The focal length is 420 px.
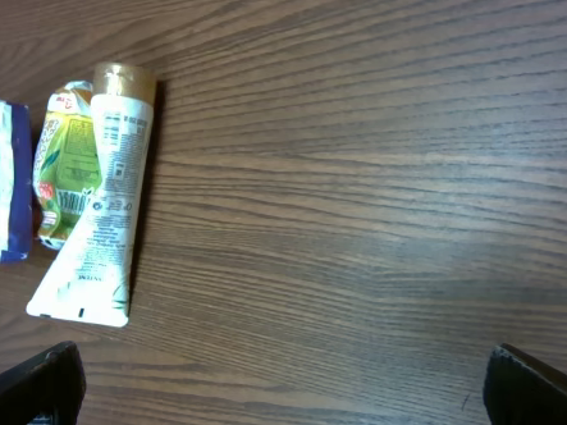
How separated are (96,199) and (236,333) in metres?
0.144

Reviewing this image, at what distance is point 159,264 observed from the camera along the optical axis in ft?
1.129

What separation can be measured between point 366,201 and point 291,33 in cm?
13.4

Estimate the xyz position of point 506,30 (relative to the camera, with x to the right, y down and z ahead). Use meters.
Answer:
(0.130, -0.106, 0.241)

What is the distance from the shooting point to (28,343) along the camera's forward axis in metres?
0.412

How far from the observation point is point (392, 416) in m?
0.261

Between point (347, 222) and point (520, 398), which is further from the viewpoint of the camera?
point (347, 222)

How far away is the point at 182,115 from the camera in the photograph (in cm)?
33.9

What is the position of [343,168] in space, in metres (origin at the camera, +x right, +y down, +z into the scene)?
(0.040, -0.030, 0.280)

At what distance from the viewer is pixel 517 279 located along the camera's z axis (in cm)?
23.4

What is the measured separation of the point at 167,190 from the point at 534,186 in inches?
10.31

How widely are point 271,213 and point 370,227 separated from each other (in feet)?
0.237

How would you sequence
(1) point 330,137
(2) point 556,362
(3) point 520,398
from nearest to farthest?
(3) point 520,398 → (2) point 556,362 → (1) point 330,137

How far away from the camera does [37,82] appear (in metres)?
0.419

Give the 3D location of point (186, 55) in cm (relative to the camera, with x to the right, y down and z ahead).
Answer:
(-8.0, -12.9, 33.9)

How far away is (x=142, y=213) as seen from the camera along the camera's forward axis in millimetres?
353

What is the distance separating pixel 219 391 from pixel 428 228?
196 mm

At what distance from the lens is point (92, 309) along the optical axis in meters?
0.338

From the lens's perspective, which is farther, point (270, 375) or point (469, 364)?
point (270, 375)

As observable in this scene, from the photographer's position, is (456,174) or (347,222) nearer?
(456,174)

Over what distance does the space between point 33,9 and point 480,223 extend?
1.544 feet

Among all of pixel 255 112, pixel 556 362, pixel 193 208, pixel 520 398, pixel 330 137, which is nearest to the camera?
pixel 520 398

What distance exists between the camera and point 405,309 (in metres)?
0.260
